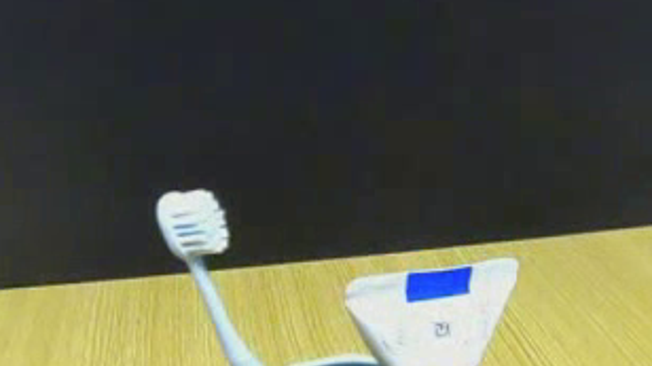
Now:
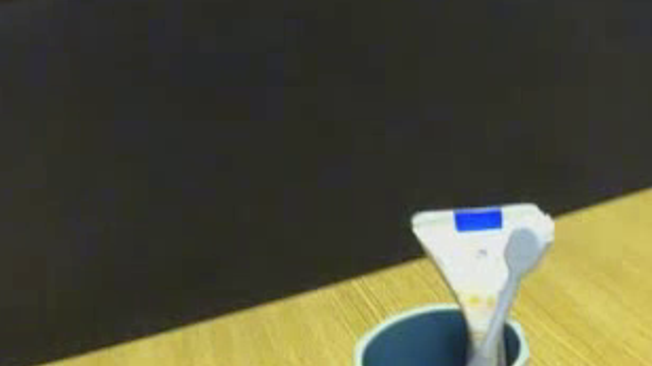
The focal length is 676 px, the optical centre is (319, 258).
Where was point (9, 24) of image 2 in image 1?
out of view
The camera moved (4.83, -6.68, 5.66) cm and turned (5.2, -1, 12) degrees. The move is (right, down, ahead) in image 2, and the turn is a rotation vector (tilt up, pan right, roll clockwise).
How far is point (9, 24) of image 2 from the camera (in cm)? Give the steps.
Match in image 1: out of view, so can't triangulate
Depth ≈ 28.0 cm
